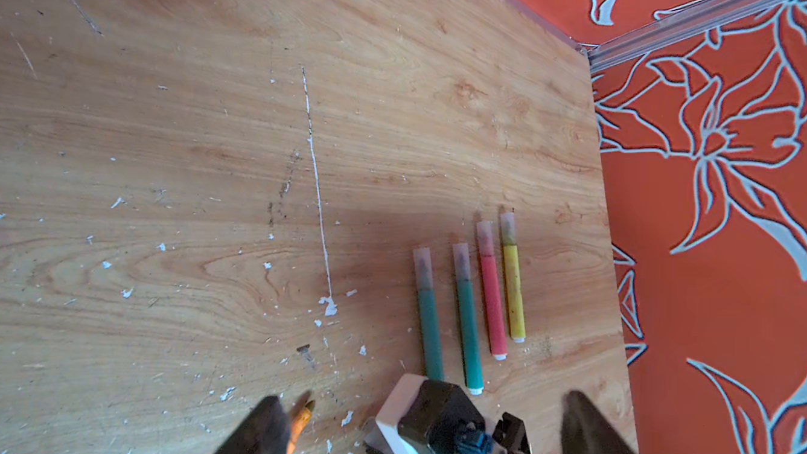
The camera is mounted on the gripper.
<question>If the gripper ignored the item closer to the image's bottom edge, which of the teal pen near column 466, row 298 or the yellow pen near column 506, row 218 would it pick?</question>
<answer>the yellow pen</answer>
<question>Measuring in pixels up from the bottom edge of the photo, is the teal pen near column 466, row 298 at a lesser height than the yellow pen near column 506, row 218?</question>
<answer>yes</answer>
